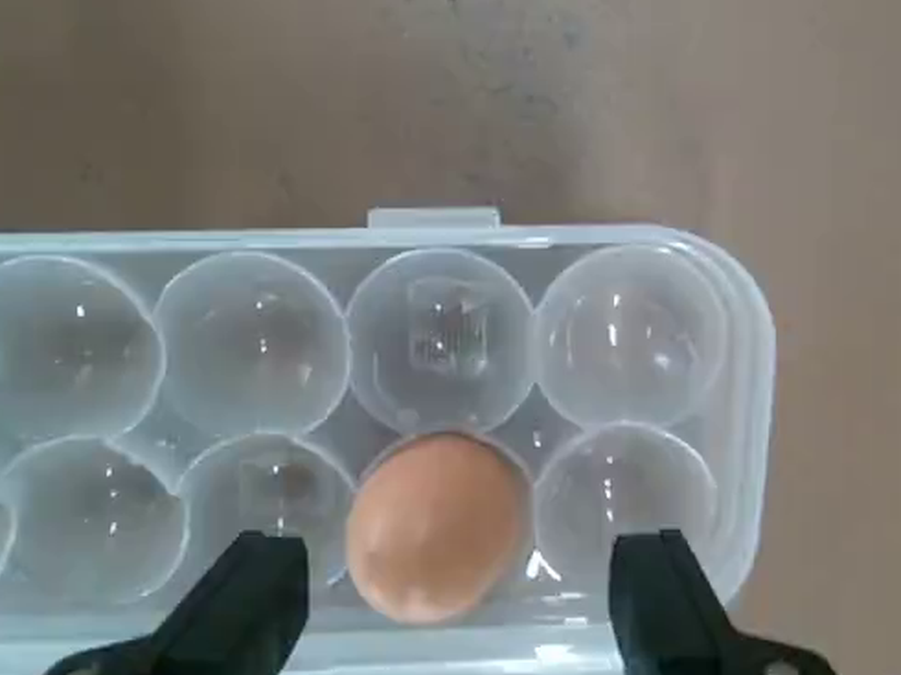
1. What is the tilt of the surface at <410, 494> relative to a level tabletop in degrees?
45
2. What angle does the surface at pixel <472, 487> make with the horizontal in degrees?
53
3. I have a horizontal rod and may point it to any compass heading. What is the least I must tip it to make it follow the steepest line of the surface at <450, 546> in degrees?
27
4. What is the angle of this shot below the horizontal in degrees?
76
